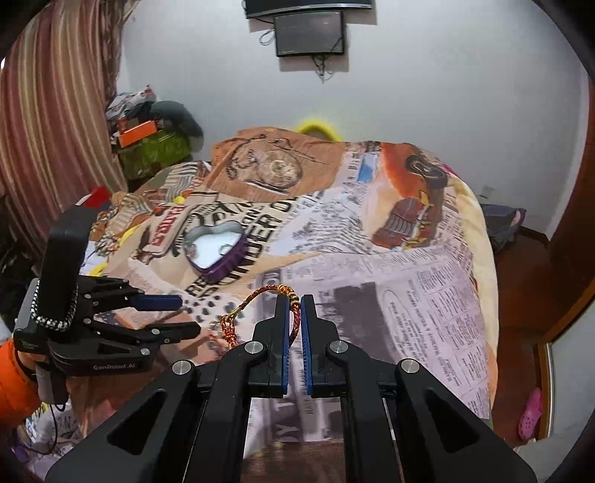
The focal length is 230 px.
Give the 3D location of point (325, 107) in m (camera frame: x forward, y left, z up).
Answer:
(1.209, -0.217, 0.844)

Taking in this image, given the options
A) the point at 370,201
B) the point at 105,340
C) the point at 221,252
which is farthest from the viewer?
the point at 370,201

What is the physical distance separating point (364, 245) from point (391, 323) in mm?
127

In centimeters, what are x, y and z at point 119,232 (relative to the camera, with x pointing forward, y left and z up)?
(73.0, 67.9, 5.5)

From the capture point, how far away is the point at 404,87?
956 millimetres

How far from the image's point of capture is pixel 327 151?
72.4 cm

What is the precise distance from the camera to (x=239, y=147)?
630mm

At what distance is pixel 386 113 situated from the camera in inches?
43.42

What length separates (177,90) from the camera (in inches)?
52.87

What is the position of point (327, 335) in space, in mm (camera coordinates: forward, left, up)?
(88, -15, -36)

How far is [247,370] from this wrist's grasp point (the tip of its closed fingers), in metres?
0.064

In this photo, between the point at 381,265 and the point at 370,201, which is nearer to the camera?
the point at 381,265

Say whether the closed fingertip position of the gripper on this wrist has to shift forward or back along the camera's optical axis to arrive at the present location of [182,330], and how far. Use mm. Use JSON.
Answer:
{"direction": "forward", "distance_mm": 51}

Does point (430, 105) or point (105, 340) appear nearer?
point (105, 340)

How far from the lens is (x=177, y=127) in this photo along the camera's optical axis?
1432 millimetres

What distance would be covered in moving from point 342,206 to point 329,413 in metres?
0.352

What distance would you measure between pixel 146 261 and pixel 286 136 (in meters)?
0.593

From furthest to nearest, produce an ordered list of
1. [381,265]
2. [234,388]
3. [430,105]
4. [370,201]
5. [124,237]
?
[430,105] > [124,237] > [370,201] > [381,265] > [234,388]

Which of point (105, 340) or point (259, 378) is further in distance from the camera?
point (105, 340)

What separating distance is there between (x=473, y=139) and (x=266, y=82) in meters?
1.354

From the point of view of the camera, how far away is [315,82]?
1115 millimetres

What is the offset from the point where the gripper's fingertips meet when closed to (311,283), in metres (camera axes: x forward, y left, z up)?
(0.131, -0.023, -0.006)

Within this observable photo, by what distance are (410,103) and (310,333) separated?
1.430 meters

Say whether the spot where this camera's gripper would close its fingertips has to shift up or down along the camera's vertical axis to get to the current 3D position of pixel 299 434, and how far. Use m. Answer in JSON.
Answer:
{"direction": "down", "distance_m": 0.101}

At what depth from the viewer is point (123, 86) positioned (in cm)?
131.4

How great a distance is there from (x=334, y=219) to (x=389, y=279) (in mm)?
150

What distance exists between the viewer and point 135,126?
1167mm
